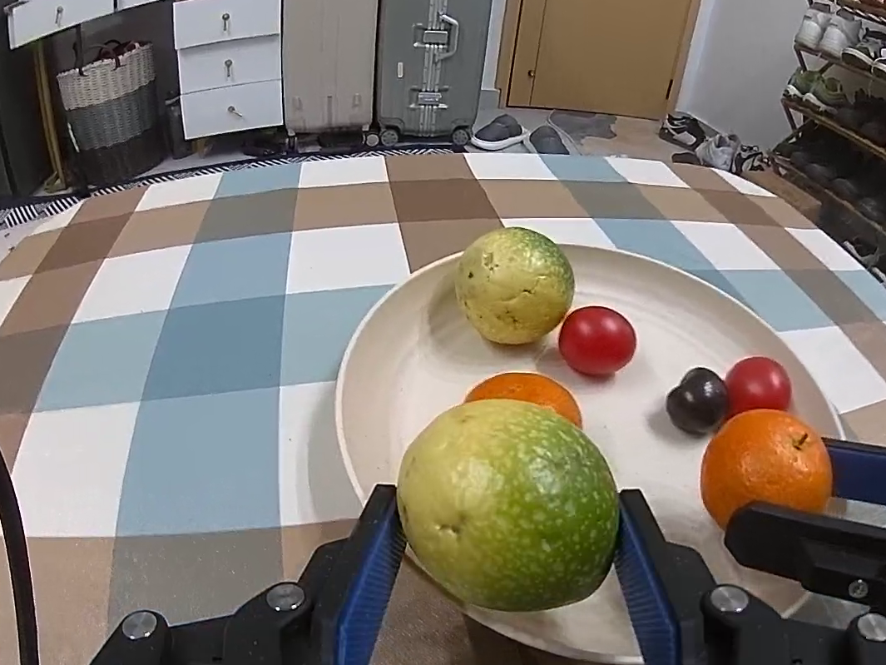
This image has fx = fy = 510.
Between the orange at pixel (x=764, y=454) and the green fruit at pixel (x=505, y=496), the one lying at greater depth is the orange.
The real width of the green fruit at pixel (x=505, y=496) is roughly 4.6 centimeters.
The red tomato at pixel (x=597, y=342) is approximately 3.2 centimeters in width.
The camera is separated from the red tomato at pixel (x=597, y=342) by 20.0 centimeters.
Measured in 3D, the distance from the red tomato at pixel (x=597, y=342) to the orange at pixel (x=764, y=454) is 9.0 centimeters.
